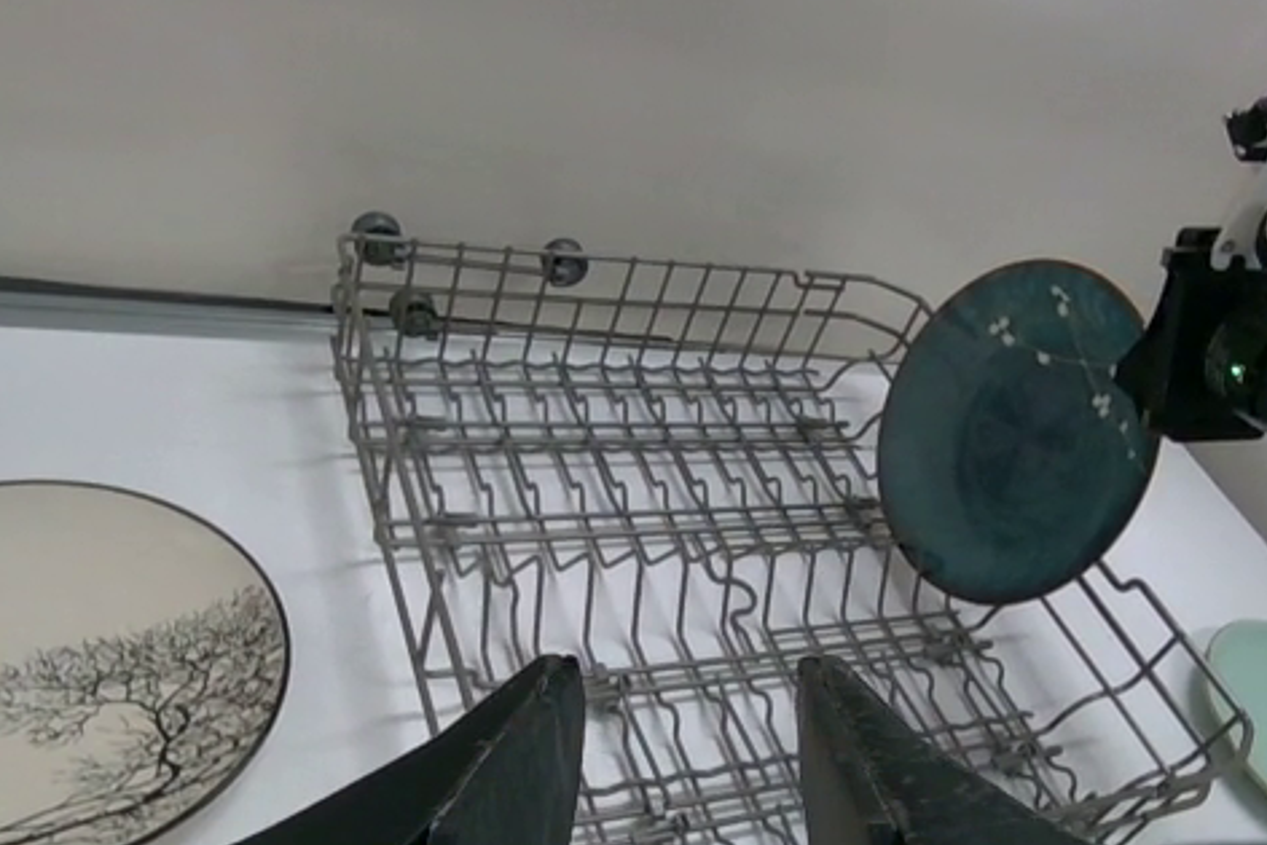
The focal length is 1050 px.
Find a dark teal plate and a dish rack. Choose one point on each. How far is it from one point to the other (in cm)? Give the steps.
Dark teal plate: pixel (1018, 460), depth: about 64.0 cm
Dish rack: pixel (613, 449), depth: about 69.6 cm
Difference in the image plane: about 25.3 cm
Depth difference = 69.6 - 64.0 = 5.6 cm
Straight-line distance = sqrt(difference in the image plane^2 + depth difference^2) = sqrt(25.3^2 + 5.6^2) = 25.9 cm
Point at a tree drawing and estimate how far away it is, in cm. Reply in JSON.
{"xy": [165, 704], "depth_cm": 47.0}
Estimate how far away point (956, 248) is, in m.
0.858
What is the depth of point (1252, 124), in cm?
44.0
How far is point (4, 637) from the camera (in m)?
0.465
